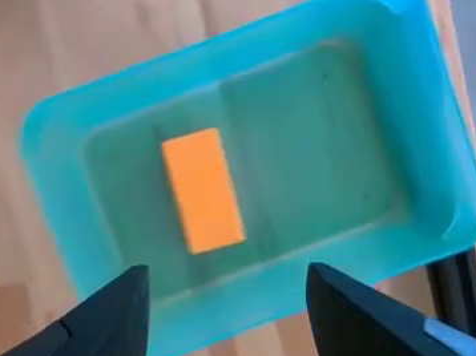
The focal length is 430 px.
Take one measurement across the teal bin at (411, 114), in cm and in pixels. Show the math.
True span ≈ 18.5 cm
Edge pixels: (58, 248), (455, 97)
Apparent span = √((455 - 58)² + (248 - 97)²) = 425 px
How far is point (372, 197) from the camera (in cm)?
25.3
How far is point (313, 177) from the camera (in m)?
0.253
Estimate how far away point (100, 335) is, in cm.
6.9
